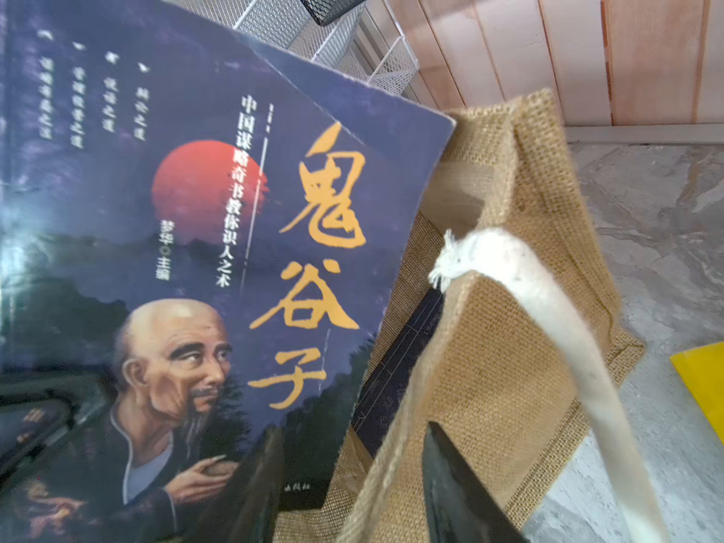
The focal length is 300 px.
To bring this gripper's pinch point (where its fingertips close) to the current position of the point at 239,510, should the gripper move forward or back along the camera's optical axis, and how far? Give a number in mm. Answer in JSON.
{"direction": "back", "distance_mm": 33}

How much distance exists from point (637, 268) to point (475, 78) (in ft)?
0.99

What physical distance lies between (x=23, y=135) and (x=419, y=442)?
156 millimetres

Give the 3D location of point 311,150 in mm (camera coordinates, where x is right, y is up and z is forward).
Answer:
(-18, 40, 106)

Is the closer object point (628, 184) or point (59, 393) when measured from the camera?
point (59, 393)

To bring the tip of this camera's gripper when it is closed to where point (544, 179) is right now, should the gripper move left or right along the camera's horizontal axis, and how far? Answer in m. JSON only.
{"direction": "right", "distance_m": 0.066}

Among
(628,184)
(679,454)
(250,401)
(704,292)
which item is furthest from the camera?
(628,184)

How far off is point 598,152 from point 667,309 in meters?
0.17

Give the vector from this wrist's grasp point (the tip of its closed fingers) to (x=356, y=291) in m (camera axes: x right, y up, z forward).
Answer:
(-0.001, 0.042, 0.031)

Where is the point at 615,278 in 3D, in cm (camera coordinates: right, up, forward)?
(21.9, -0.5, 26.9)

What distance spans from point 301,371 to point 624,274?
289 mm

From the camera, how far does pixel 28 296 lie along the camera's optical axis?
8.7 centimetres

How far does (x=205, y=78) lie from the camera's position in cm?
9.1

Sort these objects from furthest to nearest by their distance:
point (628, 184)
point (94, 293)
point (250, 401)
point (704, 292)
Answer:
point (628, 184), point (704, 292), point (250, 401), point (94, 293)

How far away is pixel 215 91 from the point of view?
3.66 inches

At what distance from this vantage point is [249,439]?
12.9cm

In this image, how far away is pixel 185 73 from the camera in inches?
3.52

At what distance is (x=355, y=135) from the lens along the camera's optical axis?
4.29 inches

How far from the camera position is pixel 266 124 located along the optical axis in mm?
99

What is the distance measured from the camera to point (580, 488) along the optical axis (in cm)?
22.7

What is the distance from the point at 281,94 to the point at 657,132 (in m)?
0.38

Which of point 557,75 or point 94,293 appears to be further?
point 557,75

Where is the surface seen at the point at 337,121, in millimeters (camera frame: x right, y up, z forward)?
(-9, 49, 106)

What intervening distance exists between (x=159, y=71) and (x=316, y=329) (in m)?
0.10

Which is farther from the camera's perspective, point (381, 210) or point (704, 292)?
point (704, 292)

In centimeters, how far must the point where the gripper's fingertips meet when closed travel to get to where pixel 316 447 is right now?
5.5

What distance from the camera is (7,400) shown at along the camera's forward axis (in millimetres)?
89
